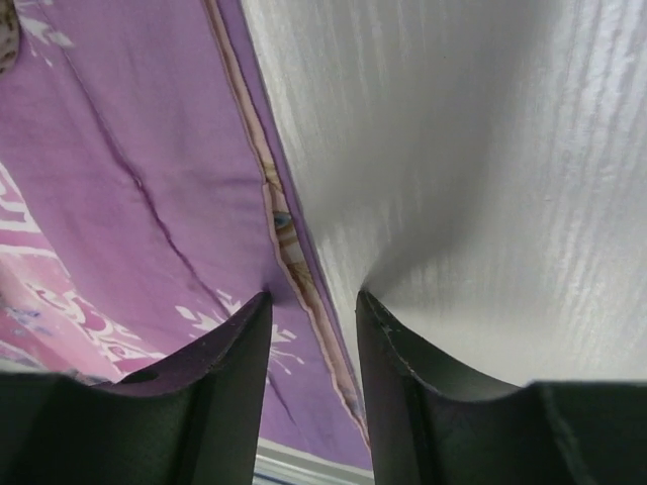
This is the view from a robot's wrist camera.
Pixel [6, 153] is further than pixel [524, 284] by how much?
Answer:
31 millimeters
Could you estimate how far pixel [509, 301] is from the camera?
Answer:
125 millimeters
Need depth of pixel [642, 181] from the camera.
Answer:
86 millimeters
Tell me the distance from the viewpoint to pixel [478, 317].
Answer:
135 millimeters
How far off is pixel [337, 366] from whoever took this picture?
Answer:
186 millimeters
Tell me how far into the scene pixel [133, 267] sits, measured from the camera.
Answer:
180 millimeters
